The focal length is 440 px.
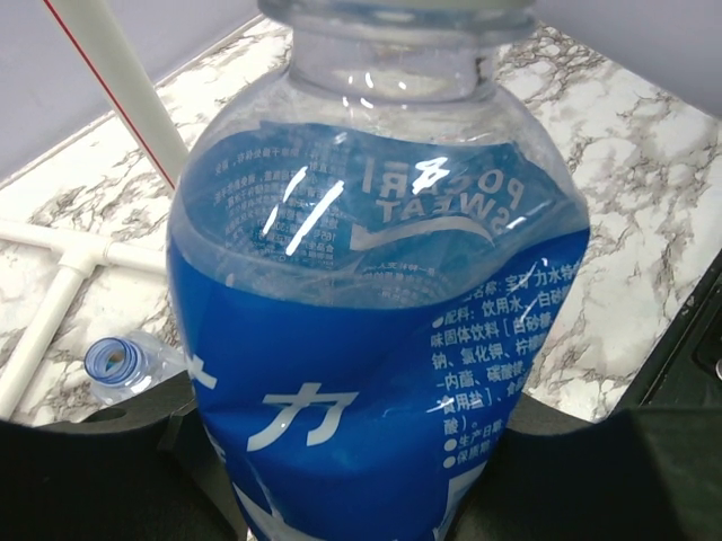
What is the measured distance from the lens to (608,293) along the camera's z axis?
0.506 m

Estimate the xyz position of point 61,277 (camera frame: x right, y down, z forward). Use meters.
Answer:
(-0.328, 0.002, 0.473)

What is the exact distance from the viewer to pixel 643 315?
0.496 m

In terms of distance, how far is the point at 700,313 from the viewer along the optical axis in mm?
498

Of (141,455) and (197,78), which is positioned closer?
(141,455)

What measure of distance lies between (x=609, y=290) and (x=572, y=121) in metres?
0.254

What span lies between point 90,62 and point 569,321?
19.02 inches

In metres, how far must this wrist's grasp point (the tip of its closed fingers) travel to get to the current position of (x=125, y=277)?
0.446

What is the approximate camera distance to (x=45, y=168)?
567mm

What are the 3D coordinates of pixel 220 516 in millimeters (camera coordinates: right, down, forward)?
(-31, 51, 93)

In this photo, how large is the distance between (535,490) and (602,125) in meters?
0.678

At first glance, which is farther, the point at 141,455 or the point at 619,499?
the point at 141,455

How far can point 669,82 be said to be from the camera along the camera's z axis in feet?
2.199

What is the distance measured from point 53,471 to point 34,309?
1.818 feet

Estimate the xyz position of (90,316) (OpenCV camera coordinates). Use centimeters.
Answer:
(-30.4, 4.5, 48.6)

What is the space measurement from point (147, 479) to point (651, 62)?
84.5cm

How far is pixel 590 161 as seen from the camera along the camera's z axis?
58.3 cm

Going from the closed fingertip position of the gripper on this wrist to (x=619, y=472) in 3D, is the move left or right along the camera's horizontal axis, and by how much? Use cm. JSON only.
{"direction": "right", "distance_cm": 2.8}

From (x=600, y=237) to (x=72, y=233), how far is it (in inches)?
24.35

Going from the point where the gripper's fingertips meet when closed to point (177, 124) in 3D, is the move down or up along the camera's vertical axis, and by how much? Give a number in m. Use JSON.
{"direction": "up", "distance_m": 0.225}

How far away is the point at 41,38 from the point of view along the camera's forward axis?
49.9cm

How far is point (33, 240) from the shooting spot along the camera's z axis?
1.633 ft

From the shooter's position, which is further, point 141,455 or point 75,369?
point 75,369

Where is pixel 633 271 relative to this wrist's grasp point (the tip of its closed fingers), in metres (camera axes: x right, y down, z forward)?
(0.324, -0.025, 0.369)

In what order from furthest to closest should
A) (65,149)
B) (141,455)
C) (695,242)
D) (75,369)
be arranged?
(65,149)
(695,242)
(75,369)
(141,455)

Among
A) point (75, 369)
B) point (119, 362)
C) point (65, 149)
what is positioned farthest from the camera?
point (65, 149)

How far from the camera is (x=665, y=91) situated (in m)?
0.640
